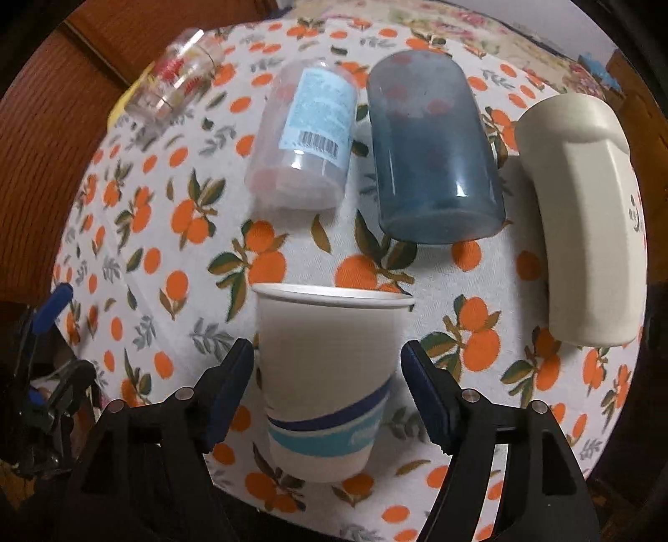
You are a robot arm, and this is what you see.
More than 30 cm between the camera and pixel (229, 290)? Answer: No
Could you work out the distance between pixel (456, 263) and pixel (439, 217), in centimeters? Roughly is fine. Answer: 5
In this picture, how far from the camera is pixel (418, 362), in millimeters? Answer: 92
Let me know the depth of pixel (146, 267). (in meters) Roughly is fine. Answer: 0.17
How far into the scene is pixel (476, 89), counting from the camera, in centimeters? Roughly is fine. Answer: 15
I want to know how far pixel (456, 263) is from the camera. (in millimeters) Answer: 140
